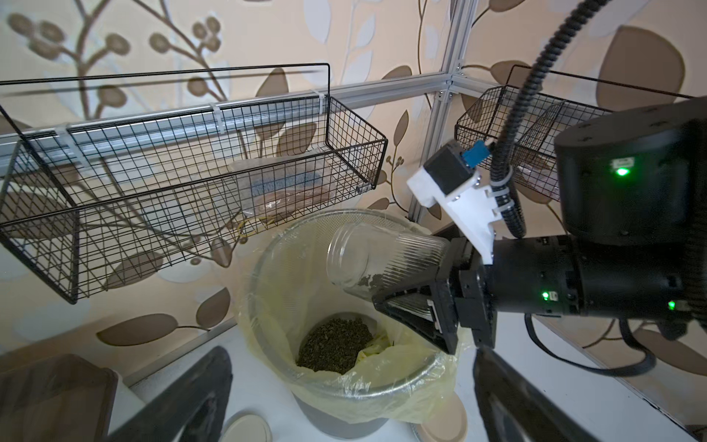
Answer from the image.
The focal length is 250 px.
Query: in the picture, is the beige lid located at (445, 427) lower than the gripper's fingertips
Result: yes
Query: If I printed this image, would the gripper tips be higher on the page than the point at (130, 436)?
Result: yes
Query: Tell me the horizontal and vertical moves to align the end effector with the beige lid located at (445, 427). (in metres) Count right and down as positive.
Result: 0.141, 0.342
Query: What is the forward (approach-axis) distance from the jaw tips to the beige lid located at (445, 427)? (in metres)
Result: 0.138
